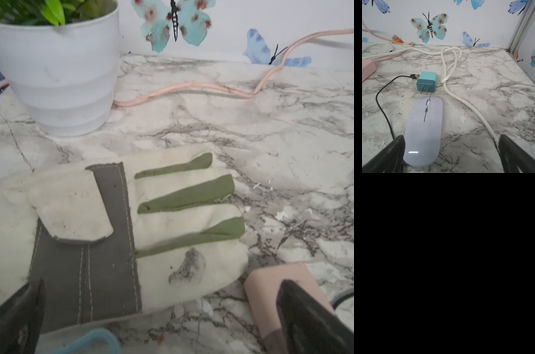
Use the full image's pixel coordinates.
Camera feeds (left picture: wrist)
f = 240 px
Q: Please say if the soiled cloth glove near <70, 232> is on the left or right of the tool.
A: left
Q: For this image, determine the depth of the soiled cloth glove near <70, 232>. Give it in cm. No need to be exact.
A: 18
